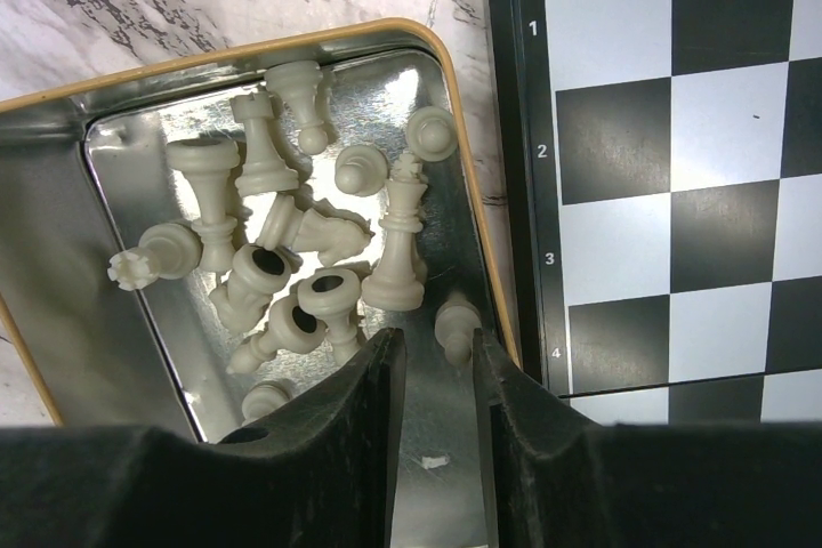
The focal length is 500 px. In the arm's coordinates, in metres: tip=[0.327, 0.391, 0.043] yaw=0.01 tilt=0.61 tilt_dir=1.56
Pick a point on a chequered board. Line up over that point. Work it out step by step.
Chequered board: pixel (746, 109)
Where the gripper would land: (438, 327)
Offset right in the image ~ 0.086 m
Offset up in the image ~ 0.066 m
Image right, in the arm's axes = (cos(yaw), sin(yaw)) = (cos(0.01), sin(0.01)) = (1.000, 0.010)
Image up, in the arm's axes = (-sin(yaw), cos(yaw)) = (-0.010, 1.000)
Move = offset right * image right + offset up * image up = 0.086 * (1.000, 0.010) + 0.066 * (-0.010, 1.000) = (0.085, 0.067) m
New position = tip + move = (0.327, 0.391) + (0.085, 0.067) = (0.412, 0.458) m
Distance to move = sqrt(0.085**2 + 0.067**2) = 0.108 m
Lined up before the move (within 0.02 m)? 0.108 >= 0.02, so no
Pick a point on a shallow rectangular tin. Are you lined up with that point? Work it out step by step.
Shallow rectangular tin: pixel (73, 185)
Where the gripper would land: (438, 327)
Offset right in the image ~ -0.106 m
Offset up in the image ~ 0.047 m
Image right, in the arm's axes = (cos(yaw), sin(yaw)) = (cos(0.01), sin(0.01)) = (1.000, 0.010)
Image up, in the arm's axes = (-sin(yaw), cos(yaw)) = (-0.010, 1.000)
Move = offset right * image right + offset up * image up = -0.106 * (1.000, 0.010) + 0.047 * (-0.010, 1.000) = (-0.106, 0.046) m
New position = tip + move = (0.327, 0.391) + (-0.106, 0.046) = (0.221, 0.437) m
Distance to move = sqrt((-0.106)**2 + 0.046**2) = 0.116 m
Lined up (within 0.02 m)? 0.116 >= 0.02, so no
